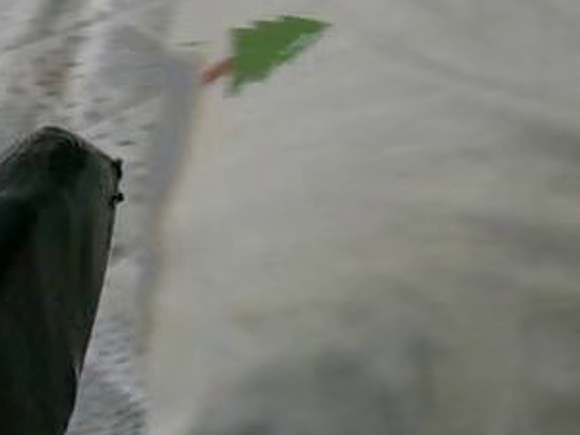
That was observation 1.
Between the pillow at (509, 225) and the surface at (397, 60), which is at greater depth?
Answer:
the surface at (397, 60)
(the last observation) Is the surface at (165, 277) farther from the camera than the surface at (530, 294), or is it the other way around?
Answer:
the surface at (165, 277)
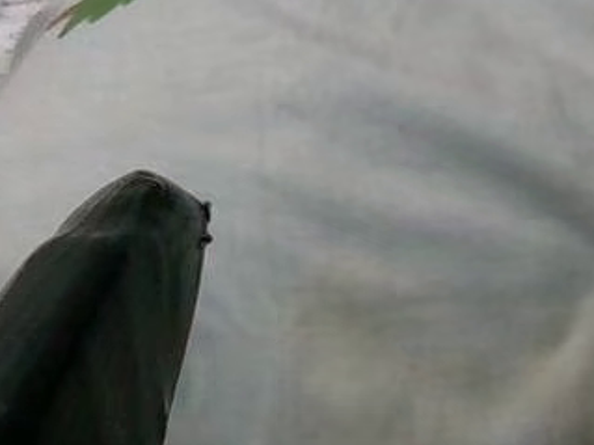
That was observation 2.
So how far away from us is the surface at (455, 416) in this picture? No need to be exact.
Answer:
7 inches
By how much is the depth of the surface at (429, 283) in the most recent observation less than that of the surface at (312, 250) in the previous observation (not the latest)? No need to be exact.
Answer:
3 inches
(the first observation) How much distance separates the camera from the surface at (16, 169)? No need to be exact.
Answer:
3 inches
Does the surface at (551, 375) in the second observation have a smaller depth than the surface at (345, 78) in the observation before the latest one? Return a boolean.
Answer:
true
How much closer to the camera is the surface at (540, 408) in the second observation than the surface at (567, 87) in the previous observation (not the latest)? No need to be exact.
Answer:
3 inches
